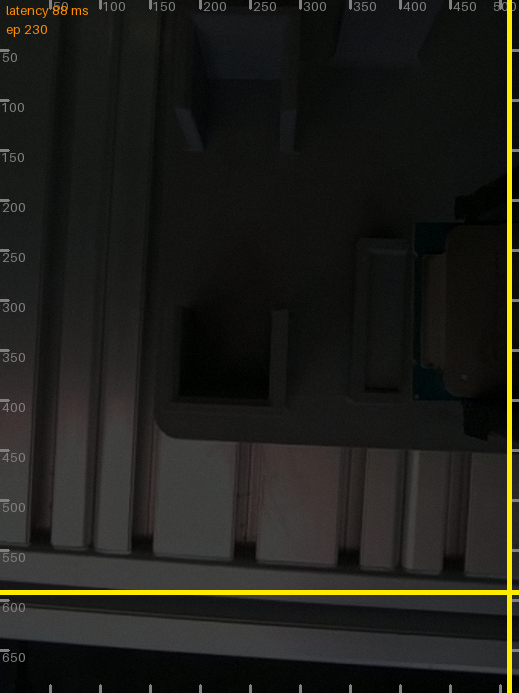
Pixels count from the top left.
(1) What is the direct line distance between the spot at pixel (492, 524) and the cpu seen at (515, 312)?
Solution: 121 mm
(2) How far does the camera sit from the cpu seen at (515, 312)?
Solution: 141 mm
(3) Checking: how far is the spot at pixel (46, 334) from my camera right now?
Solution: 234 mm
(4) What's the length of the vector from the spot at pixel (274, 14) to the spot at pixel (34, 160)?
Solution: 108 mm
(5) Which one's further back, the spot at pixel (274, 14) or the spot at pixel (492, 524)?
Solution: the spot at pixel (492, 524)
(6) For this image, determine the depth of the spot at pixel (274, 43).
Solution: 200 mm
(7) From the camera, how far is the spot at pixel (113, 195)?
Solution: 232 mm
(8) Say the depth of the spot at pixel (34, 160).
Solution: 233 mm
